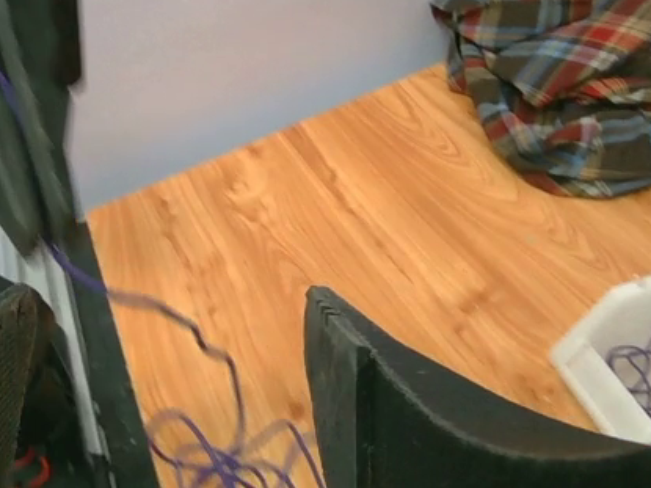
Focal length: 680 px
[request] Depth reading at point (58, 462)? Roughly is fine.
[reply] It's roughly 51 centimeters from the lens.
[request] Checking: how far is point (40, 383) from point (198, 112)? Roughly is fine.
[reply] Roughly 39 centimeters.
[request] ok so point (198, 112) and point (209, 342), which one is further away from the camera in this shot
[reply] That's point (198, 112).
[request] In terms of distance to the camera, which is greater: point (248, 415) or point (305, 251)?
[reply] I'd go with point (305, 251).
[request] So how far away from us is point (40, 383) in this picture? Roughly is fine.
[reply] The depth is 49 centimeters.
[request] does point (231, 131) sit further than 40 centimeters away from the lens
Return a boolean.
[reply] True
[request] Please compute the straight-line distance between point (305, 251) and point (231, 131). Roughly is fine.
[reply] About 24 centimeters, straight-line.
